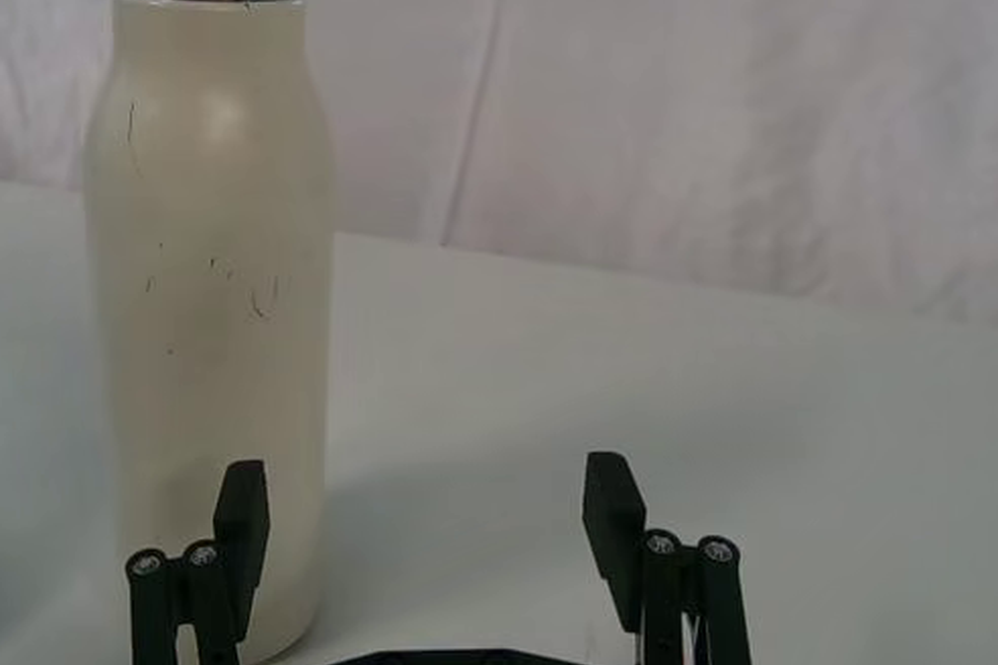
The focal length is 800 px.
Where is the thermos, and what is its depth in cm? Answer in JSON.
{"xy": [209, 274], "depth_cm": 19.5}
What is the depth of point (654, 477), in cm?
35.0
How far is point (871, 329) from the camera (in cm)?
49.5
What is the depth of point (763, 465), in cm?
36.2
